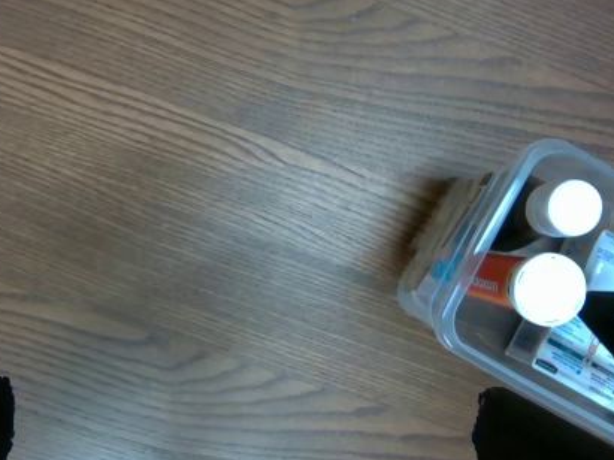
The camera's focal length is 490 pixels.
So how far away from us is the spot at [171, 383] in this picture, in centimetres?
34.2 cm
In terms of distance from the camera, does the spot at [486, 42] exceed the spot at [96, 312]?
yes
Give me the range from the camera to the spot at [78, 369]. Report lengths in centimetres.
32.9 cm
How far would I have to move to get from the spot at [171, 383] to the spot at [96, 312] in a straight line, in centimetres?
7.4 cm
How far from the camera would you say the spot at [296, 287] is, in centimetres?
35.9 cm
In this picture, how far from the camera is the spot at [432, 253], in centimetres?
34.1 cm
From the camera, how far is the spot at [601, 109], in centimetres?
40.2 cm
